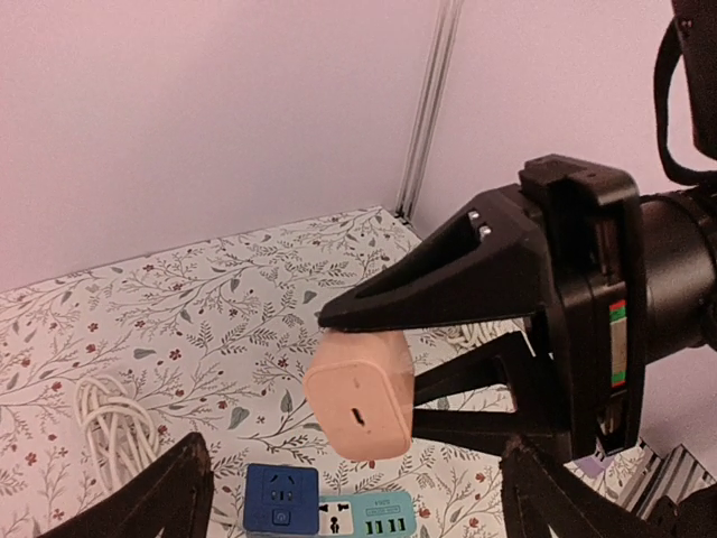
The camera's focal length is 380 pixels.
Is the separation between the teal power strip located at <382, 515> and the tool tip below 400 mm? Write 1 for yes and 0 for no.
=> 1
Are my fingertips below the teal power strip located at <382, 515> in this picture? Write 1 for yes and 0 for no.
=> 0
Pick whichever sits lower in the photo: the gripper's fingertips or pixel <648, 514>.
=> pixel <648, 514>
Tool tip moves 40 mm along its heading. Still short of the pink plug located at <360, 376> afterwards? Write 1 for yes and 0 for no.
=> 0
